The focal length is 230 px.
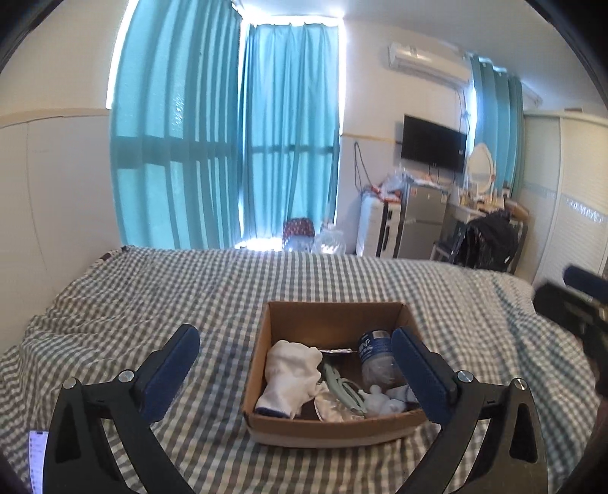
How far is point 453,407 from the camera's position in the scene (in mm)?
53

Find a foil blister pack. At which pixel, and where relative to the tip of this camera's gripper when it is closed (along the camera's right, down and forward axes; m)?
[336,352], offset (0.062, 0.104, 0.203)

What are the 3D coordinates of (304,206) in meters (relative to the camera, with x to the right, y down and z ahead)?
(0.090, -0.548, 2.316)

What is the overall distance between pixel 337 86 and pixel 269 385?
7.712ft

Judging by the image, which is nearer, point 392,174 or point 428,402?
point 428,402

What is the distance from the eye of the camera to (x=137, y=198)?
0.796 meters

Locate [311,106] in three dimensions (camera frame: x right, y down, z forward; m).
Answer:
(0.149, -1.454, 1.866)

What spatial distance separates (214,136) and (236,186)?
2.186 ft

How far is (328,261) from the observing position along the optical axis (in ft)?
1.979

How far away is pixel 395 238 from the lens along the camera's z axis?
5.879ft

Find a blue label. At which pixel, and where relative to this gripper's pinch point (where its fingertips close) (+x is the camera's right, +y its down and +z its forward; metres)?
(376, 357), offset (0.118, 0.106, 0.176)

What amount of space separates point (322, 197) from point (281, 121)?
0.868m

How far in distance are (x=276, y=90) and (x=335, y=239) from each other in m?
1.541

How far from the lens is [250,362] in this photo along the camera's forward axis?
1.158 feet

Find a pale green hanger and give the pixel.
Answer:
[342,388]

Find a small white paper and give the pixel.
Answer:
(37, 460)

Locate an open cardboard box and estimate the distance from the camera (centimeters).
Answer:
(334, 315), 34.8 centimeters

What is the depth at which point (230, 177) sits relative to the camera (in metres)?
1.868

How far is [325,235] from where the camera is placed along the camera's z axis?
1.718m

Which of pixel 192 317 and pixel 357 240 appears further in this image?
pixel 357 240

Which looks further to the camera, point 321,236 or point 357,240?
point 357,240

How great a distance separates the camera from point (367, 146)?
189.9cm

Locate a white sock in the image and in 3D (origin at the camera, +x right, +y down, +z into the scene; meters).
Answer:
[290, 371], at (-0.006, 0.138, 0.270)
